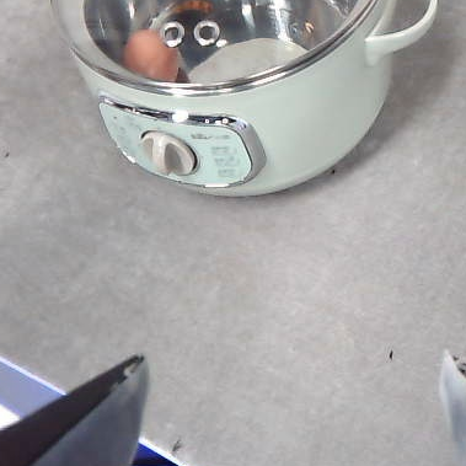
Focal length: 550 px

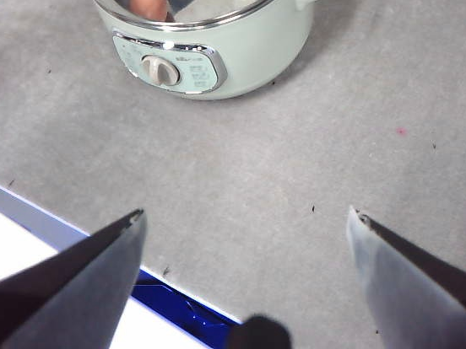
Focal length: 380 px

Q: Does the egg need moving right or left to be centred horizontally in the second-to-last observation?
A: Right.
